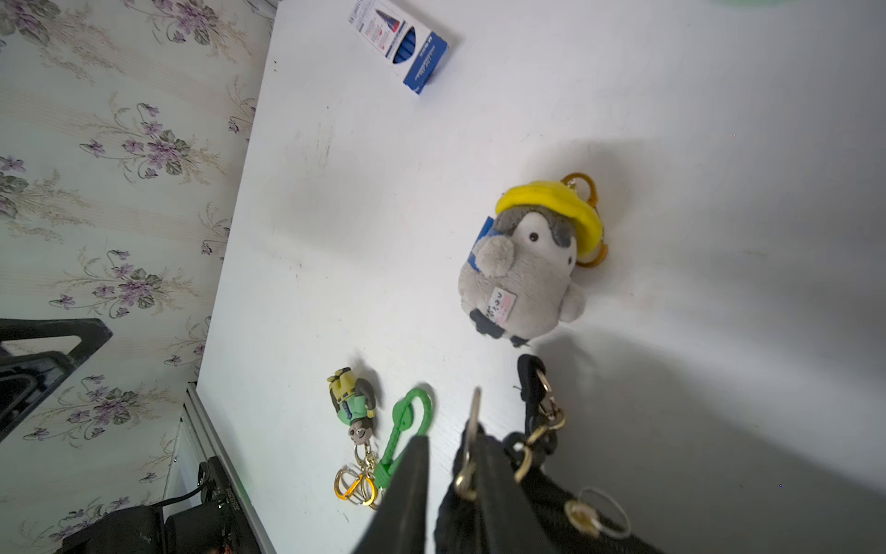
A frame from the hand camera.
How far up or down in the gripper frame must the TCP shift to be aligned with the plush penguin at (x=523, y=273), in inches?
up by 1 in
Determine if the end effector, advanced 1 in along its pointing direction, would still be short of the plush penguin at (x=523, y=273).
yes
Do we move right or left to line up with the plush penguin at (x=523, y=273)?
right
